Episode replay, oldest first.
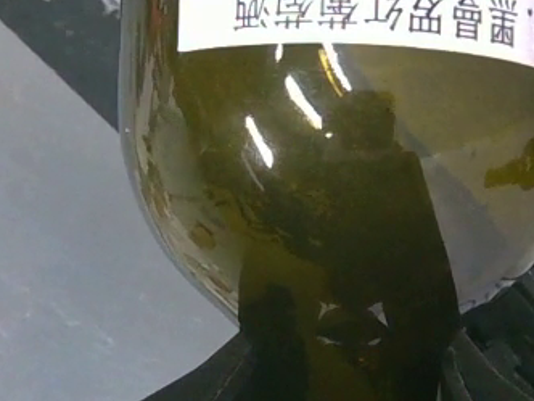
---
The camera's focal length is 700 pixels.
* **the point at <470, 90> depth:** 0.086 m
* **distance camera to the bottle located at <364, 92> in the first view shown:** 0.085 m
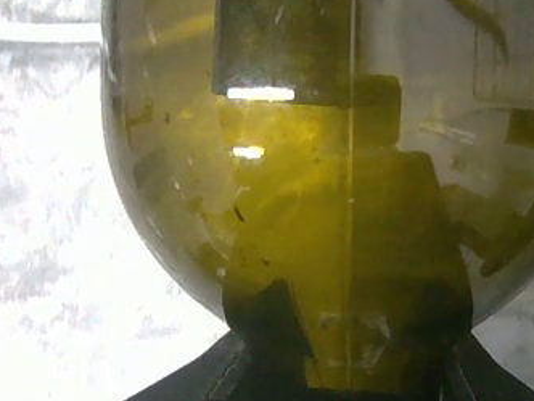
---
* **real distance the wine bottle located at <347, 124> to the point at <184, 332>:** 0.122 m
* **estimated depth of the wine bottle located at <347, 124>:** 0.082 m
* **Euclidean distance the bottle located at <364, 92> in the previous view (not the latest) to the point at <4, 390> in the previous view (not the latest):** 0.483 m
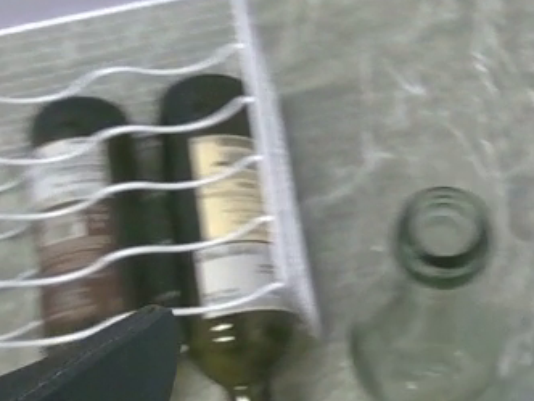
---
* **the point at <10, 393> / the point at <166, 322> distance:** 0.051 m
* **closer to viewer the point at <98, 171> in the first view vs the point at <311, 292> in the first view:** The point at <311, 292> in the first view
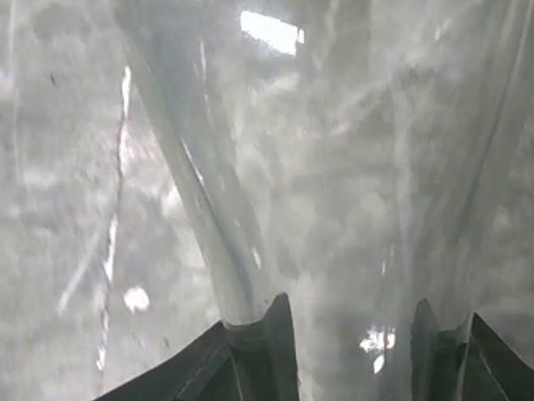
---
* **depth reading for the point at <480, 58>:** 0.163 m
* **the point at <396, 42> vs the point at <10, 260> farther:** The point at <10, 260>
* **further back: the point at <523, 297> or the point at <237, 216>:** The point at <237, 216>
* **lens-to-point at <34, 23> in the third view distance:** 0.659 m
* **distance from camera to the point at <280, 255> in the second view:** 0.092 m
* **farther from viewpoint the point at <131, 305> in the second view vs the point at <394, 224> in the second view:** The point at <131, 305> in the second view
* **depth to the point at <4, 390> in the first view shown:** 0.505 m
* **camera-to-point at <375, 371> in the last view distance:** 0.173 m
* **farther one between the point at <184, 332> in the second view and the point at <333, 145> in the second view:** The point at <184, 332> in the second view
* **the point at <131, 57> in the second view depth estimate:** 0.094 m
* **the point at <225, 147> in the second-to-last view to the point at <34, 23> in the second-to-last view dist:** 0.273 m
